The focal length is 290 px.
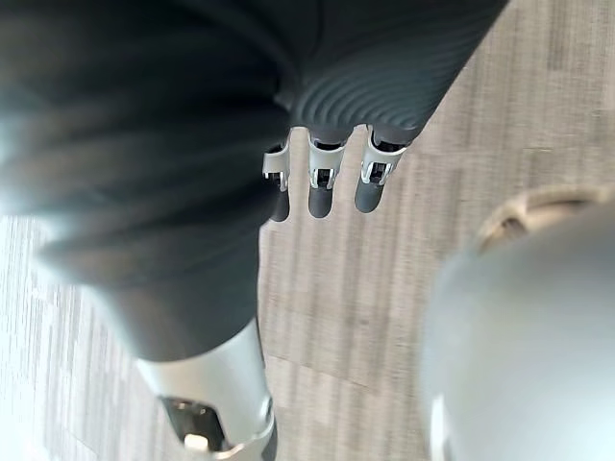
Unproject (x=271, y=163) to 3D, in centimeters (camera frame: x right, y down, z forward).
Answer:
(-1.4, -3.8, 13.8)

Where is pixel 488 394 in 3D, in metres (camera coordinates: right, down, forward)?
(0.110, 0.089, 0.169)

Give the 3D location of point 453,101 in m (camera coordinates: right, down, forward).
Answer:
(0.264, -0.246, 0.504)

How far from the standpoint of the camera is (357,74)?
0.069 metres

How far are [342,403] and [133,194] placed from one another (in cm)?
64.8

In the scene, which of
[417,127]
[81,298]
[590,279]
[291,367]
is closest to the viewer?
[417,127]

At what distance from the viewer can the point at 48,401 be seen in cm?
119.6

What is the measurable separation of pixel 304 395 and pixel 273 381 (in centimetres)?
8.2

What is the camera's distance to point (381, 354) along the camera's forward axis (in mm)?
556

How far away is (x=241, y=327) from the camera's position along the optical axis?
72 mm

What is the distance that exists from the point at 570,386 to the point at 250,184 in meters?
0.182

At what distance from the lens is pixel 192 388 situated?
7.0cm

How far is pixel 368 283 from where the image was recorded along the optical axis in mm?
572

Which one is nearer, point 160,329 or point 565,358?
point 160,329

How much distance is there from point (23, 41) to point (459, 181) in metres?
0.558

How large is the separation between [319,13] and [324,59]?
0.011 metres

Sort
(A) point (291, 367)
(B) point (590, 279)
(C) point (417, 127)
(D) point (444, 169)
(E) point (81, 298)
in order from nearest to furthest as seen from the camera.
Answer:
(C) point (417, 127) < (B) point (590, 279) < (D) point (444, 169) < (A) point (291, 367) < (E) point (81, 298)

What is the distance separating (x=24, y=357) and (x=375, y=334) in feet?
5.479

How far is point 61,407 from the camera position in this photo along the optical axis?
1.137 meters

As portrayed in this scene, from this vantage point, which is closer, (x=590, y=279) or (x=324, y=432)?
(x=590, y=279)

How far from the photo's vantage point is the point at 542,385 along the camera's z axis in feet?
0.483

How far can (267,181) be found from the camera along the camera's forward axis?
6.7cm

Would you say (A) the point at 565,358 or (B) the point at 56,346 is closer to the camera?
(A) the point at 565,358
